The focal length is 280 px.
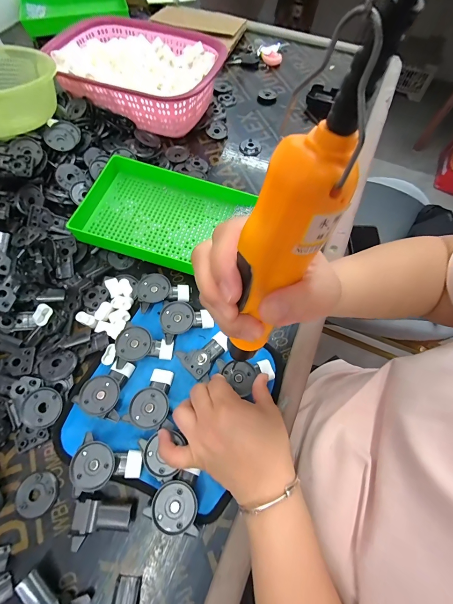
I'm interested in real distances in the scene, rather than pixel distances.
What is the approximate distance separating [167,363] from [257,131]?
47.5 cm

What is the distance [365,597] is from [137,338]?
11.71 inches

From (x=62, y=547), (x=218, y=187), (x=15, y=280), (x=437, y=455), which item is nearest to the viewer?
(x=437, y=455)

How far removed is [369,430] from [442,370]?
0.085 meters

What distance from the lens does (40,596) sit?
0.245 meters

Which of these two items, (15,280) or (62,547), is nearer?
(62,547)

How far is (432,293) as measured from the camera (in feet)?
0.906

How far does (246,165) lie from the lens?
1.643 ft

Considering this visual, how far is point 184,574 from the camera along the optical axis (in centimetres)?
26.7

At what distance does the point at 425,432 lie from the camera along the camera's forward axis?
0.674ft

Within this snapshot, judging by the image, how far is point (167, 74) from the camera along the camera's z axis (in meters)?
0.538

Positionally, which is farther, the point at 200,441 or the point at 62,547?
the point at 62,547

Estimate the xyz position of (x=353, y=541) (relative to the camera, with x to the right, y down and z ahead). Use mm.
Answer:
(102, 193, 223)

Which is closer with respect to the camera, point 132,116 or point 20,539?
point 20,539

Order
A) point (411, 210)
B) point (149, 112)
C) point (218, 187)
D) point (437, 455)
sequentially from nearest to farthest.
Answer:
point (437, 455) < point (218, 187) < point (149, 112) < point (411, 210)

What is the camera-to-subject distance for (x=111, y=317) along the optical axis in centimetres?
36.3

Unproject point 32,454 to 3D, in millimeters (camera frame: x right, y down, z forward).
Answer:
(-213, 167, 304)

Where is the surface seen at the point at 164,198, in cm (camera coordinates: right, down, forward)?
(-9.7, -16.3, 43.7)

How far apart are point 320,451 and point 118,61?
707 millimetres

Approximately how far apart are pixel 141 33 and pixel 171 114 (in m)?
0.238

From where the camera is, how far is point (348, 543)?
0.224 meters

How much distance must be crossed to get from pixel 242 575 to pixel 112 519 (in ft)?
0.442

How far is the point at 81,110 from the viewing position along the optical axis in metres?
0.475
